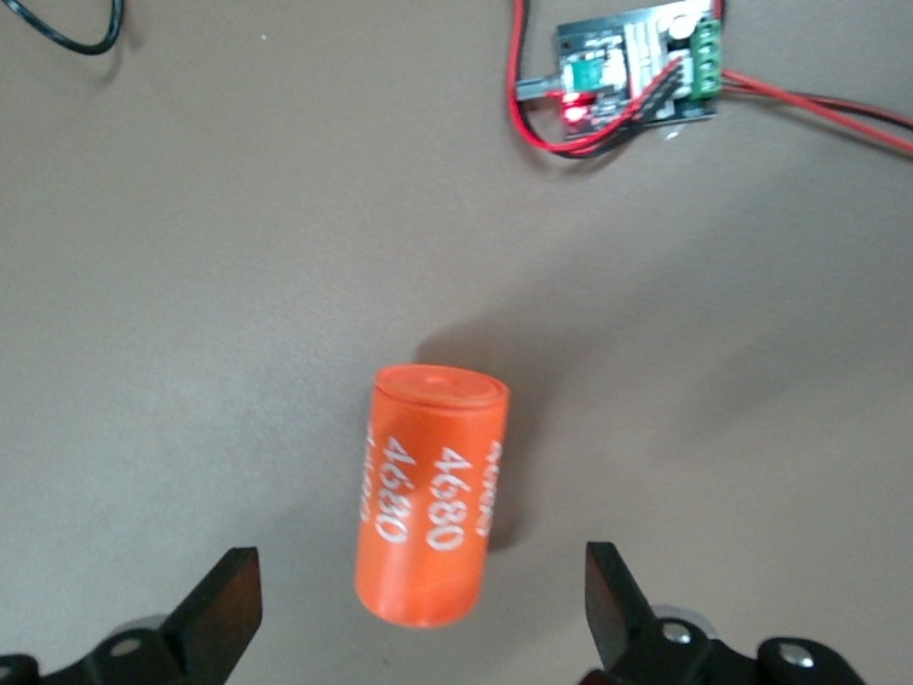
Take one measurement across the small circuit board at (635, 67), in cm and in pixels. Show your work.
Real span ≈ 5.2 cm
Edge pixels: (551, 81), (719, 55)
Apparent span = √((719 − 551)² + (81 − 55)²) = 170 px
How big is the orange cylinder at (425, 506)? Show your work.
Real span ≈ 8.8 cm
Edge pixels: (410, 625), (444, 367)
Apparent span = √((444 − 410)² + (625 − 367)²) = 260 px
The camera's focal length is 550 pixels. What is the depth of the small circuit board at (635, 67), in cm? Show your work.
Distance from the camera = focal length × real span / apparent span = 550 × 5.2 / 170 = 16.8 cm
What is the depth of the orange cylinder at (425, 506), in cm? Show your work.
Distance from the camera = focal length × real span / apparent span = 550 × 8.8 / 260 = 18.6 cm
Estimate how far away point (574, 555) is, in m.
0.220
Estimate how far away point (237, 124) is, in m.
0.202
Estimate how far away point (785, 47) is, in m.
0.179
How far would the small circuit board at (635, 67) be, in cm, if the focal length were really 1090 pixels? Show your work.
Distance from the camera = focal length × real span / apparent span = 1090 × 5.2 / 170 = 33.3 cm
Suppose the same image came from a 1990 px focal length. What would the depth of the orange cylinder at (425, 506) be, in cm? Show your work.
Distance from the camera = focal length × real span / apparent span = 1990 × 8.8 / 260 = 67.4 cm
